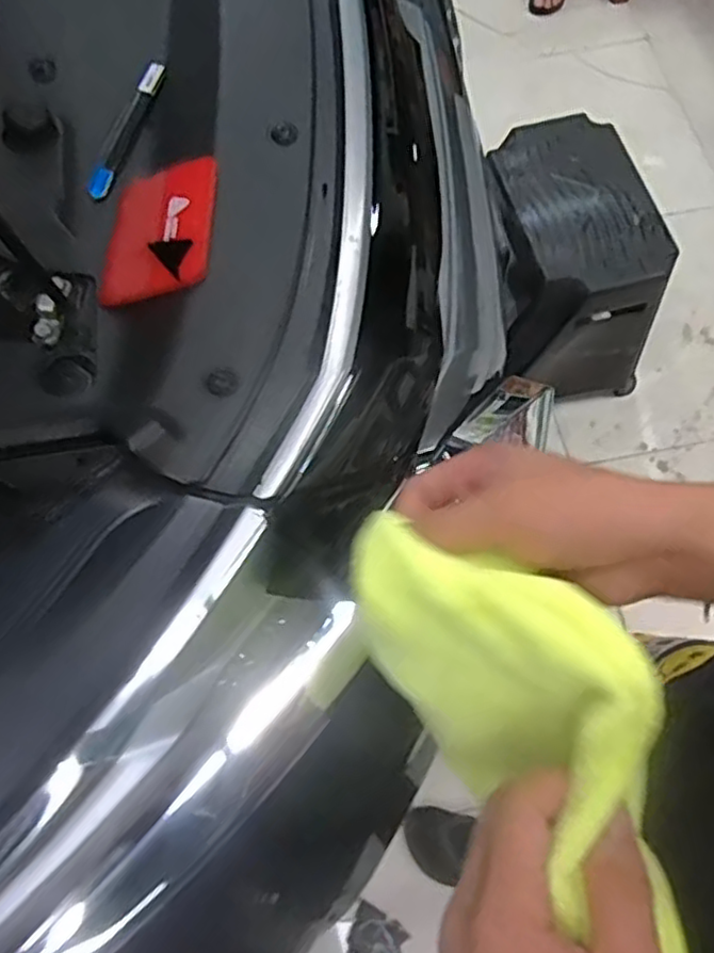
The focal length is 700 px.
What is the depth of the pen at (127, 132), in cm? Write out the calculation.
Opposite edges: (159, 63), (92, 199)
Real size parallel to the image plane ≈ 10.9 cm
Size in the image = √((159 - 92)² + (199 - 63)²) = 152 px
Depth = focal length · real size / size in the image = 700 · 10.9 / 152 = 50.2 cm
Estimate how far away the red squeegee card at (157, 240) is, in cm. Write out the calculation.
Opposite edges: (212, 157), (104, 307)
Real size parallel to the image plane ≈ 11.8 cm
Size in the image = √((212 - 104)² + (307 - 157)²) = 185 px
Depth = focal length · real size / size in the image = 700 · 11.8 / 185 = 44.6 cm
